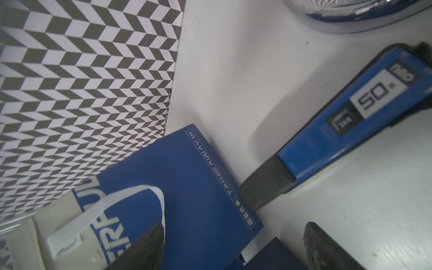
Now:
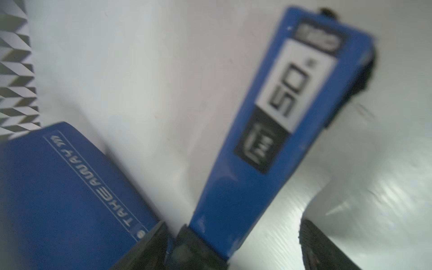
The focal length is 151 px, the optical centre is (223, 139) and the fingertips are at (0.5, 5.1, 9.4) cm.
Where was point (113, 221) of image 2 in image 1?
[222, 190]
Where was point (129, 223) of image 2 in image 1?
[231, 193]
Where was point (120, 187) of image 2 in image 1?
[222, 169]
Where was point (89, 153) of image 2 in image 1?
[205, 144]
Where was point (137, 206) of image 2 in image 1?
[233, 184]
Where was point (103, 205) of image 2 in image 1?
[216, 178]
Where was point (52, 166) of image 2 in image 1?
[188, 149]
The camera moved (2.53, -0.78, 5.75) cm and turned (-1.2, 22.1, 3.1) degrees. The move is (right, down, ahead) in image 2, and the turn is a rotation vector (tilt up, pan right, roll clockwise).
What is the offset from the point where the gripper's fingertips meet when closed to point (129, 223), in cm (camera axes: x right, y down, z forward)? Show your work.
In image 1: (231, 193)
Lens distortion: small
Without the rotation = (231, 193) rotated by (1.2, -22.1, -3.1) degrees = (174, 193)
Parallax in x = 174 - 129 = 45 px
Pixels from centre = 174 - 223 = -49 px
Depth = (focal length * move right - pixels from centre * move ahead) / parallax = (151 * 2.53 - (-49) * 5.75) / 45 = (382.03 - (-281.75)) / 45 = 663.78 / 45 = 14.8 cm
Right of the camera ≈ -9.2 cm
Down from the camera ≈ 7.7 cm
Offset = (right, down, depth) - fingertips = (-9.2, 7.7, 14.8) - (0.5, 5.1, 9.4) = (-9.7, 2.6, 5.4) cm
Is that point where the fingertips would close? no
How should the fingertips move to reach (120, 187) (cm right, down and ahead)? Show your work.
In image 1: (222, 169)
Lens distortion: small
Without the rotation = (222, 169) rotated by (1.2, -22.1, -3.1) degrees = (162, 170)
Parallax in x = 162 - 120 = 42 px
Pixels from centre = 162 - 223 = -61 px
Depth = (focal length * move right - pixels from centre * move ahead) / parallax = (151 * 2.53 - (-61) * 5.75) / 42 = (382.03 - (-350.75)) / 42 = 732.78 / 42 = 17.4 cm
Right of the camera ≈ -11.9 cm
Down from the camera ≈ 5.3 cm
Offset = (right, down, depth) - fingertips = (-11.9, 5.3, 17.4) - (0.5, 5.1, 9.4) = (-12.4, 0.2, 8.0) cm
Is that point where the fingertips would close? no
